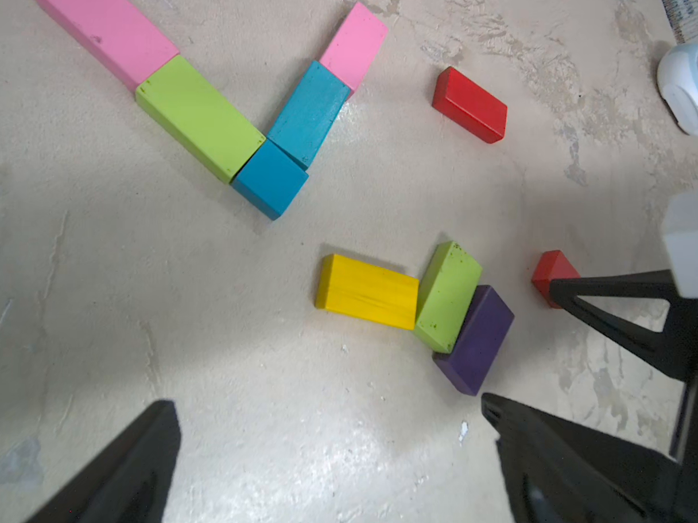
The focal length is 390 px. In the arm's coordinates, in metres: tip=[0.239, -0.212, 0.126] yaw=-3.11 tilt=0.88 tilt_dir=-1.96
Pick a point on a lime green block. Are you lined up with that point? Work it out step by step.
Lime green block: at (179, 98)
Where the gripper would land, going straight down: (243, 380)
Gap right in the image ≈ -0.046 m
Gap up in the image ≈ 0.126 m
Image right, in the arm's axes = (cos(yaw), sin(yaw)) = (cos(-3.11), sin(-3.11)) = (-1.000, -0.032)
Image up, in the arm's axes = (-sin(yaw), cos(yaw)) = (0.032, -1.000)
Move = gap right × image right + gap up × image up = -0.046 × (-1.000, -0.032) + 0.126 × (0.032, -1.000) = (0.050, -0.125) m
Target = tip + move = (0.239, -0.212) + (0.050, -0.125) = (0.289, -0.337) m
Distance to move = √(0.050² + (-0.125)²) = 0.135 m
Lined up (within 0.02 m)? 0.135 ≥ 0.02, so no
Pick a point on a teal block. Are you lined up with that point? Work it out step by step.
Teal block: at (317, 101)
Where the gripper would land, going straight down: (243, 380)
Gap right in the image ≈ 0.028 m
Gap up in the image ≈ 0.144 m
Image right, in the arm's axes = (cos(yaw), sin(yaw)) = (cos(-3.11), sin(-3.11)) = (-1.000, -0.032)
Image up, in the arm's axes = (-sin(yaw), cos(yaw)) = (0.032, -1.000)
Move = gap right × image right + gap up × image up = 0.028 × (-1.000, -0.032) + 0.144 × (0.032, -1.000) = (-0.023, -0.145) m
Target = tip + move = (0.239, -0.212) + (-0.023, -0.145) = (0.216, -0.357) m
Distance to move = √((-0.023)² + (-0.145)²) = 0.147 m
Lined up (within 0.02 m)? 0.147 ≥ 0.02, so no
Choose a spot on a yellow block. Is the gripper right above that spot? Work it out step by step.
Yellow block: at (367, 292)
Where the gripper would land, going straight down: (243, 380)
Gap right in the image ≈ 0.062 m
Gap up in the image ≈ 0.041 m
Image right, in the arm's axes = (cos(yaw), sin(yaw)) = (cos(-3.11), sin(-3.11)) = (-1.000, -0.032)
Image up, in the arm's axes = (-sin(yaw), cos(yaw)) = (0.032, -1.000)
Move = gap right × image right + gap up × image up = 0.062 × (-1.000, -0.032) + 0.041 × (0.032, -1.000) = (-0.061, -0.043) m
Target = tip + move = (0.239, -0.212) + (-0.061, -0.043) = (0.178, -0.255) m
Distance to move = √((-0.061)² + (-0.043)²) = 0.075 m
Lined up (within 0.02 m)? 0.075 ≥ 0.02, so no
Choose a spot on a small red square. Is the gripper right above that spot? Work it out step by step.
Small red square: at (554, 268)
Where the gripper would land, going straight down: (243, 380)
Gap right in the image ≈ 0.225 m
Gap up in the image ≈ 0.065 m
Image right, in the arm's axes = (cos(yaw), sin(yaw)) = (cos(-3.11), sin(-3.11)) = (-1.000, -0.032)
Image up, in the arm's axes = (-sin(yaw), cos(yaw)) = (0.032, -1.000)
Move = gap right × image right + gap up × image up = 0.225 × (-1.000, -0.032) + 0.065 × (0.032, -1.000) = (-0.223, -0.072) m
Target = tip + move = (0.239, -0.212) + (-0.223, -0.072) = (0.016, -0.284) m
Distance to move = √((-0.223)² + (-0.072)²) = 0.234 m
Lined up (within 0.02 m)? 0.234 ≥ 0.02, so no
